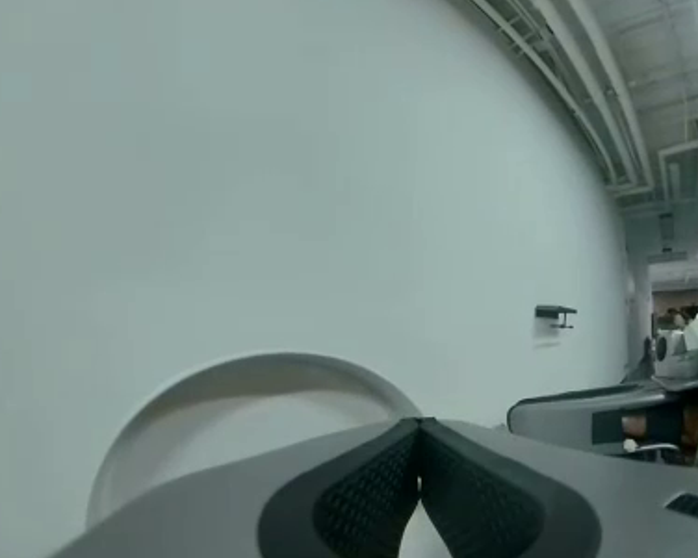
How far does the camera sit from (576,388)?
3.938 ft

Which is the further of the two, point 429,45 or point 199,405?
point 429,45

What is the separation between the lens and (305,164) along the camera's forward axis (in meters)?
0.55

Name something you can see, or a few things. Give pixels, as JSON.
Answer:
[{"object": "unfinished ceiling", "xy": [641, 12]}]

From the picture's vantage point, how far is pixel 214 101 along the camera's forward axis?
47.0 centimetres

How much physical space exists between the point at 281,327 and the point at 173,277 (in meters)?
0.20

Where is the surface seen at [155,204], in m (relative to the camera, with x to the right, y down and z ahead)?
(-0.314, -0.116, 0.420)

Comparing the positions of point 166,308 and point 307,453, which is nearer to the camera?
point 307,453

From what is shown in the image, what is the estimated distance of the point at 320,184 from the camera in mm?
568

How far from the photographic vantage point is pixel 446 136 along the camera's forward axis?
788mm

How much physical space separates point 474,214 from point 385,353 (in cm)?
53.2

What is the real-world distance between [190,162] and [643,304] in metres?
5.21

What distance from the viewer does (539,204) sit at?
109.6cm

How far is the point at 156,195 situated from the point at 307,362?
1.264 feet

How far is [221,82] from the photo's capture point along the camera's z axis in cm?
47.7

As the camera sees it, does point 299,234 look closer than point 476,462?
No

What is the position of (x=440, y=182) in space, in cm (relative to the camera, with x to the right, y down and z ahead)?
(25.5, -28.0, 75.1)

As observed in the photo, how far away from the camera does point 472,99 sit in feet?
2.94
